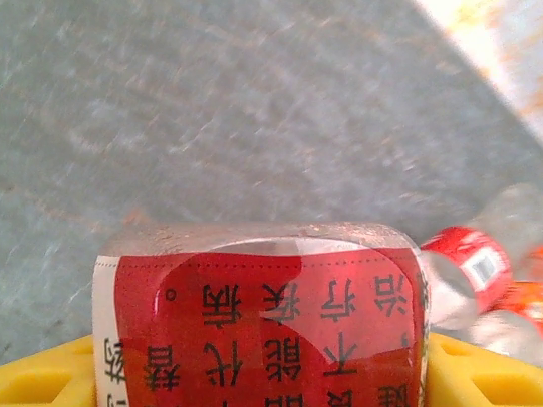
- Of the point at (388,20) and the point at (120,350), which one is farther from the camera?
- the point at (388,20)
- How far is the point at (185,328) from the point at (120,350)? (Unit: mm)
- 11 mm
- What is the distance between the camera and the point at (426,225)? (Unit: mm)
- 347 mm
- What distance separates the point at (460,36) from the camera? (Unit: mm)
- 487 mm
